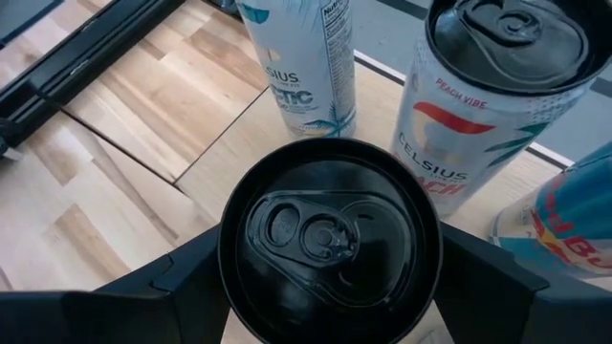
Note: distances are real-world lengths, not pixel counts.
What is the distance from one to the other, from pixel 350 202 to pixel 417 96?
56mm

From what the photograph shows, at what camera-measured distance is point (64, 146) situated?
14.65 inches

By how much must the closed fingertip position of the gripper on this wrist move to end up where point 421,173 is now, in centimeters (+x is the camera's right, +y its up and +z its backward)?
(4.8, 1.9, -4.5)

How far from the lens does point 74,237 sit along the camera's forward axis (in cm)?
32.2

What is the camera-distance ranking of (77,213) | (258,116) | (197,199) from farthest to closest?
(77,213), (258,116), (197,199)

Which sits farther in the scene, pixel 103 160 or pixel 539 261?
pixel 103 160

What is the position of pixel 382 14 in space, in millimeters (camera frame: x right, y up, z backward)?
(380, 769, -1495)

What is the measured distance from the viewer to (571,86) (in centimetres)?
8.6

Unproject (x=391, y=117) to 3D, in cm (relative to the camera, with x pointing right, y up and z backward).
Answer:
(7.7, 5.0, -27.1)

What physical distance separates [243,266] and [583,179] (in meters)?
0.142

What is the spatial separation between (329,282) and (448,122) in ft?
0.234

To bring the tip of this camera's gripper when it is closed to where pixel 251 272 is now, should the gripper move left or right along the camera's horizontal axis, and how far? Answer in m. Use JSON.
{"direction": "left", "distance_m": 0.025}

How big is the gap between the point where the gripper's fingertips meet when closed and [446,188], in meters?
0.078

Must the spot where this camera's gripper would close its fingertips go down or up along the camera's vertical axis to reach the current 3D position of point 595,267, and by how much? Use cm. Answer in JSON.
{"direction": "down", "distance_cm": 2.3}

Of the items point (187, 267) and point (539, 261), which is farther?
point (539, 261)

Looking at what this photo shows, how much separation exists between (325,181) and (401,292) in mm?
35

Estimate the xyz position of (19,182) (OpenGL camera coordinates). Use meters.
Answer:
(-0.331, -0.010, -0.361)

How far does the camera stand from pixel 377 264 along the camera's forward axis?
80 millimetres

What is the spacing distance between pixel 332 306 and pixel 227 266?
0.030 meters

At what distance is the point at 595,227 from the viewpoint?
0.412ft

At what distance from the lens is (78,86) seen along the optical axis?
0.401 metres

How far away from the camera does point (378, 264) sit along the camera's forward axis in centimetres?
8.0

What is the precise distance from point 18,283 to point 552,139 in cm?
146.4

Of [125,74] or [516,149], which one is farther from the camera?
[125,74]

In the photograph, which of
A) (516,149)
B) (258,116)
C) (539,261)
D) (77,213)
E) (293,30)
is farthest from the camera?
(77,213)

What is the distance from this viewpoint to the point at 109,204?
0.331 m

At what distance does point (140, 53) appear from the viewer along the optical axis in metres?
0.418
